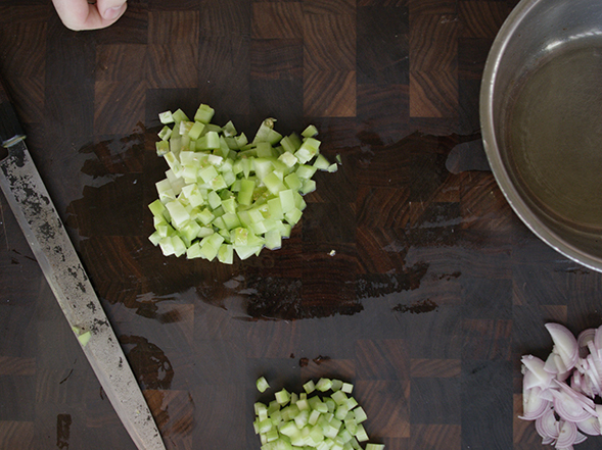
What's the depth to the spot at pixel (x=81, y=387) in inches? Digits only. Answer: 17.1
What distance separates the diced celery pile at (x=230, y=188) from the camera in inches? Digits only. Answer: 16.8
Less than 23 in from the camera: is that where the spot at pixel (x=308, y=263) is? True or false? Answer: True.
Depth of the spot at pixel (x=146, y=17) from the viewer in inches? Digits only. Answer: 17.3
